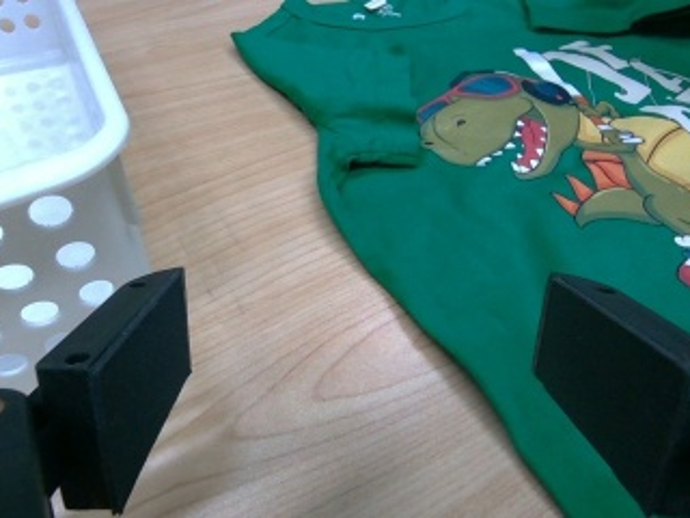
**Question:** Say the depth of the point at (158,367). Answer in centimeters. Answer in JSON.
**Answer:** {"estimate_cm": 8.0}

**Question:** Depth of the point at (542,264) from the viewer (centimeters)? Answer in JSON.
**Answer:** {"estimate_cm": 19.0}

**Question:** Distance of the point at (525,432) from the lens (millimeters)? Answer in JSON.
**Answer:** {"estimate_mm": 142}

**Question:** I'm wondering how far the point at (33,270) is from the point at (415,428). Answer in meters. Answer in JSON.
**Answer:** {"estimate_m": 0.114}

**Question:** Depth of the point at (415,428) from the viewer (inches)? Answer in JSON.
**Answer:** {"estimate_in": 5.7}

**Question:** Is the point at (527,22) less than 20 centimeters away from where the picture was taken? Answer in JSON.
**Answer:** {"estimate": false}

